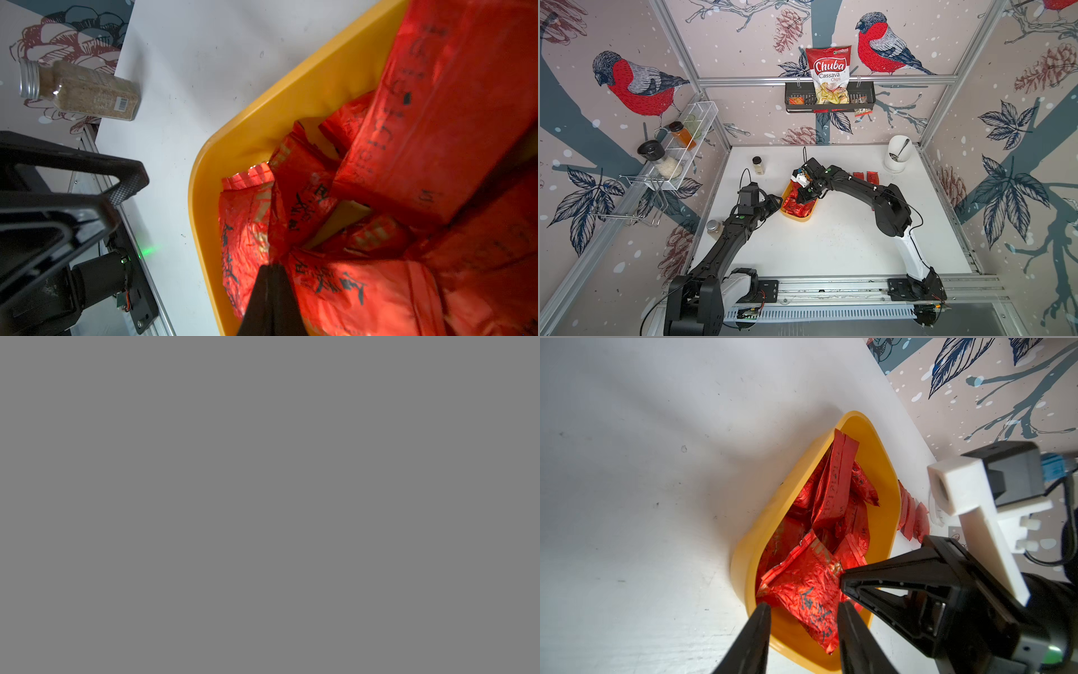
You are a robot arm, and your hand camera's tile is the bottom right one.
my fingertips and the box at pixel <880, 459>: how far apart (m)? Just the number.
0.230
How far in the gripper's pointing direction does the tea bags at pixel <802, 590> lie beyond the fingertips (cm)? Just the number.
3.9
